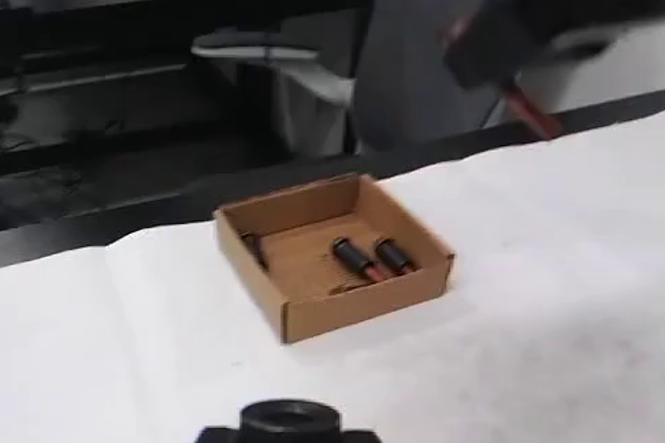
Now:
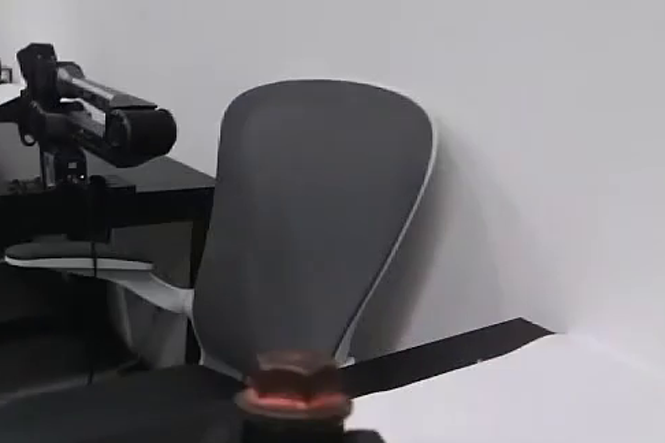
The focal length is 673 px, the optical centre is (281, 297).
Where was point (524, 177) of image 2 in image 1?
out of view
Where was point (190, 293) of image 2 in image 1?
[351, 83]
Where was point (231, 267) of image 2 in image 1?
[390, 53]
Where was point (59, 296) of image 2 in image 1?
[227, 100]
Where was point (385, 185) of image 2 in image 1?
out of view
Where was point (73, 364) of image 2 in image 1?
[242, 162]
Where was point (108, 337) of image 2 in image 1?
[273, 138]
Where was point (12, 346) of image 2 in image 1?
[190, 146]
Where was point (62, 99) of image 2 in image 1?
out of view
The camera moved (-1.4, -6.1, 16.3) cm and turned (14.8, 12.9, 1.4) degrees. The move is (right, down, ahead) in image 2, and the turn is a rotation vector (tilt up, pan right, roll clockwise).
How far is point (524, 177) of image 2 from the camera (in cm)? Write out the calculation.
Same point in image 1: out of view, so can't triangulate
Estimated depth: about 85.4 cm
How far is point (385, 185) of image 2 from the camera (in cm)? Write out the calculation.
Same point in image 1: out of view, so can't triangulate
Estimated depth: about 92.0 cm
